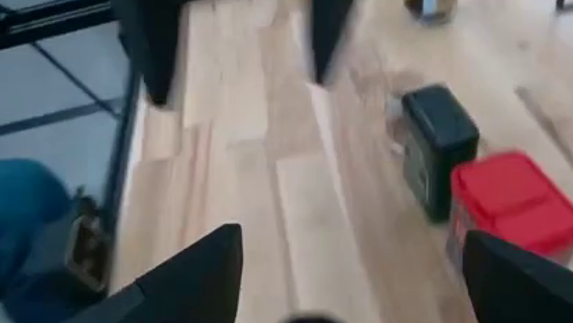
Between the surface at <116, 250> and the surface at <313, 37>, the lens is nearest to the surface at <313, 37>.
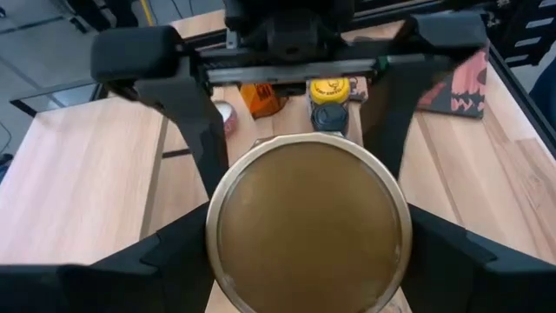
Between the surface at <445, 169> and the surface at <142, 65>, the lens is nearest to the surface at <142, 65>.
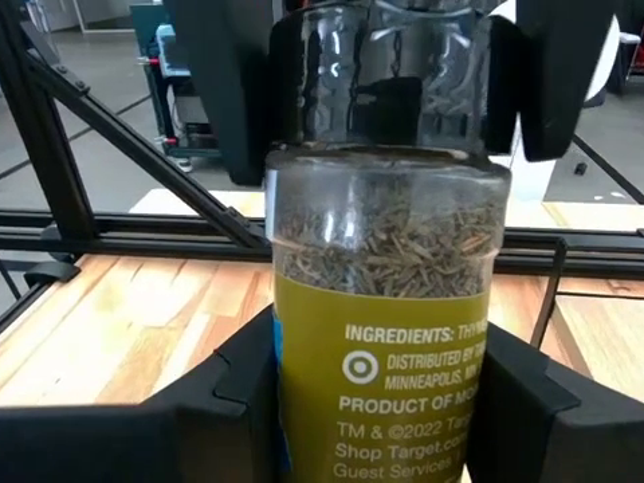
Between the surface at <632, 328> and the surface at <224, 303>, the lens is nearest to the surface at <632, 328>.
